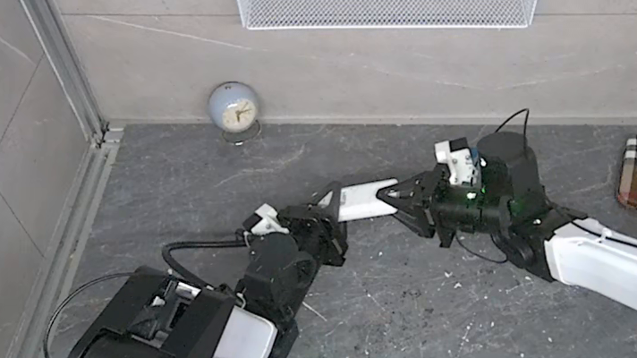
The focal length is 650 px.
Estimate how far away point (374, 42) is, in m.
1.13
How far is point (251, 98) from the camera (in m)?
1.18
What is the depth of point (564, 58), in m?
1.16
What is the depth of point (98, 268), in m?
0.54
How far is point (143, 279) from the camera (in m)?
0.57
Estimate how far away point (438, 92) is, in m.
1.21
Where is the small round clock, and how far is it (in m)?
(233, 105), 1.156 m
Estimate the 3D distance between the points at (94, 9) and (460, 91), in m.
0.65
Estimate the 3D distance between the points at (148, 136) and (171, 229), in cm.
23.3
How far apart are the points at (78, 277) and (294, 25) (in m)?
0.54
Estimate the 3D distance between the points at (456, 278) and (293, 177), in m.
0.34
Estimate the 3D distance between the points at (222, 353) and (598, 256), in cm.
37.8
